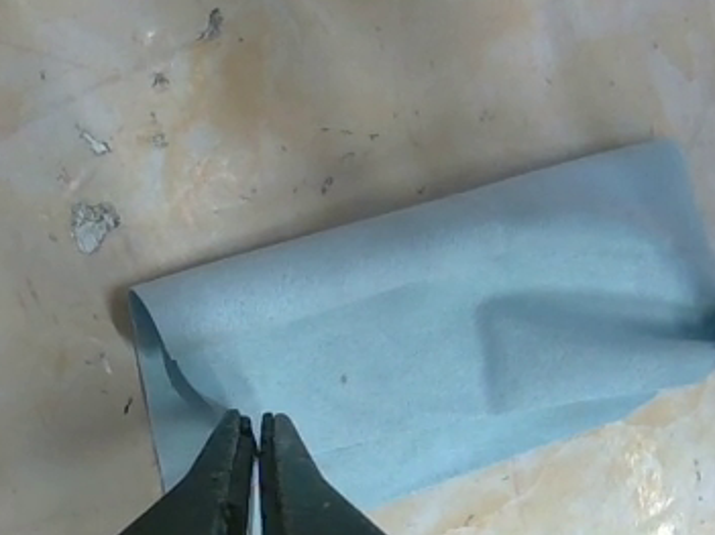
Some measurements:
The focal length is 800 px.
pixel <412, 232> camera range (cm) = 16.6
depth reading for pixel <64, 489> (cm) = 14.0
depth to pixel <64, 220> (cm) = 13.7
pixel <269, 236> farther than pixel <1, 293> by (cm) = 2.5
